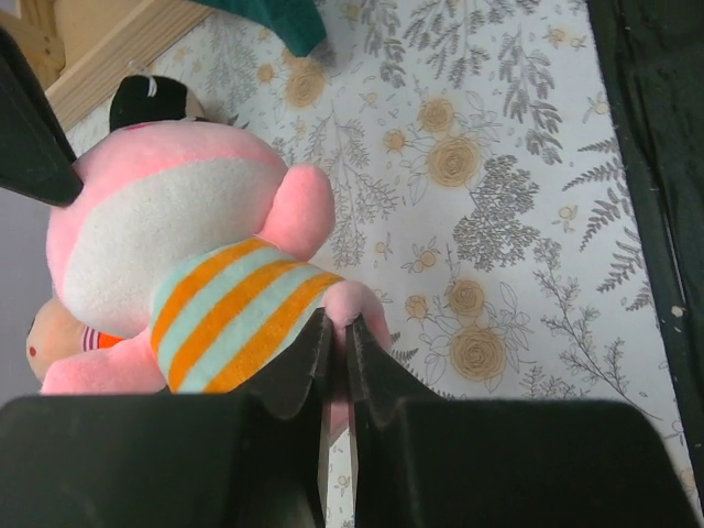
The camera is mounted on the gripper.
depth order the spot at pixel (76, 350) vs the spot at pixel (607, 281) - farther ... the spot at pixel (76, 350)
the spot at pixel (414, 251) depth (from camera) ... 34.5 centimeters
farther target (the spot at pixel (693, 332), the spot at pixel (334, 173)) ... the spot at pixel (334, 173)
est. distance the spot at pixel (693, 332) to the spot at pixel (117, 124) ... 48.4 centimeters
